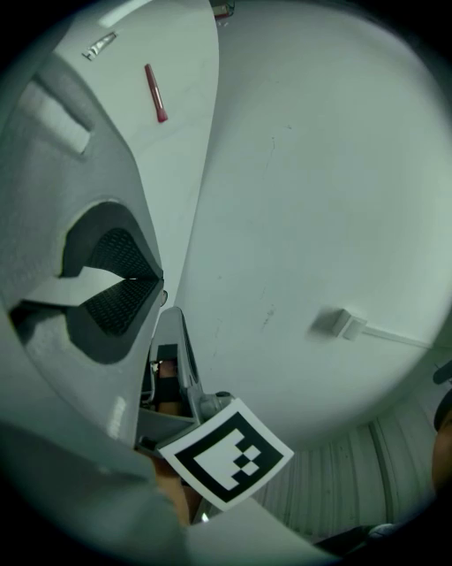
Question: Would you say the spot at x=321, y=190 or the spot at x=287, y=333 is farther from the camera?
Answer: Farther: the spot at x=287, y=333

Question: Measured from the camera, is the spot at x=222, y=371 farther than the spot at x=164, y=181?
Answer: Yes.

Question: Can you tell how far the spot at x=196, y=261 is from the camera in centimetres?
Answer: It's roughly 42.6cm from the lens.

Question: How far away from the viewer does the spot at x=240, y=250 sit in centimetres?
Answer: The camera is 38.3cm from the spot at x=240, y=250.

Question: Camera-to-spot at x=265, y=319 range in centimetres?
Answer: The camera is 43.1cm from the spot at x=265, y=319.

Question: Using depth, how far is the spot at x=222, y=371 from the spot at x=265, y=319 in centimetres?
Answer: Estimated: 36.9cm.

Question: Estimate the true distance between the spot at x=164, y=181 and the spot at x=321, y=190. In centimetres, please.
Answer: approx 39.2cm

